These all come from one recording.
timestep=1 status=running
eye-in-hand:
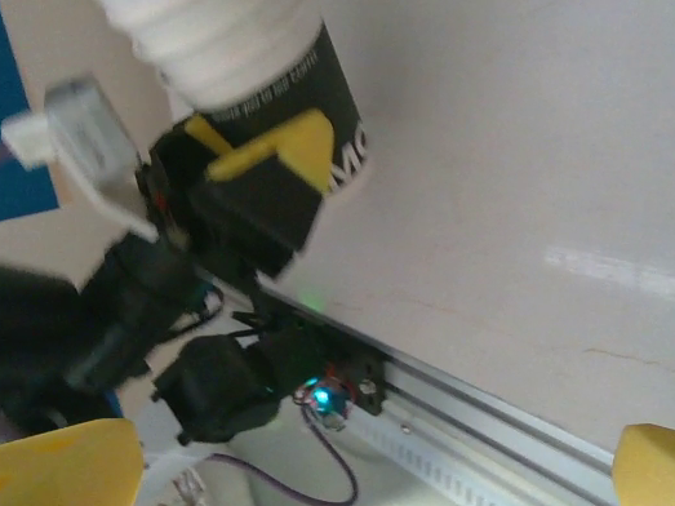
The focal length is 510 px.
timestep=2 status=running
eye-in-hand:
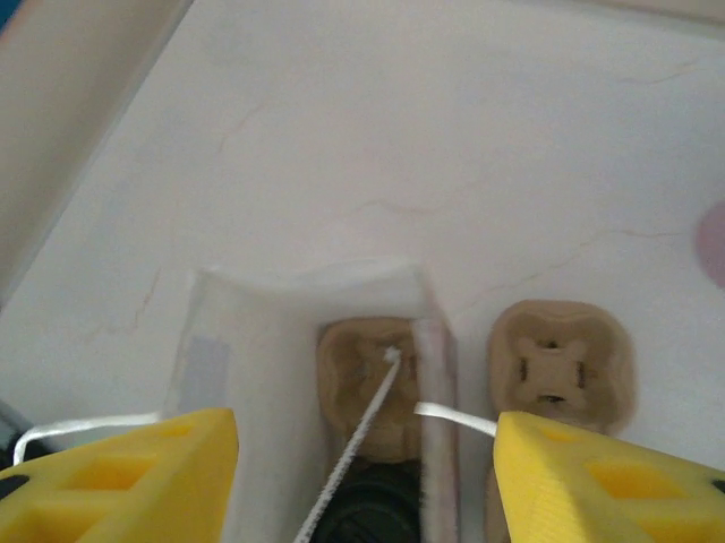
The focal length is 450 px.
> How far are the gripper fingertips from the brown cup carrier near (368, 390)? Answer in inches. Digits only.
12.3
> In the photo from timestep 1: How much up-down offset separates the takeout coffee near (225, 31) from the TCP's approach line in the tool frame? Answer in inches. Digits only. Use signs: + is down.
-2.5
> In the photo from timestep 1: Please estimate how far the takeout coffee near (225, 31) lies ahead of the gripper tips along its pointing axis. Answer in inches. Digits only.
6.3
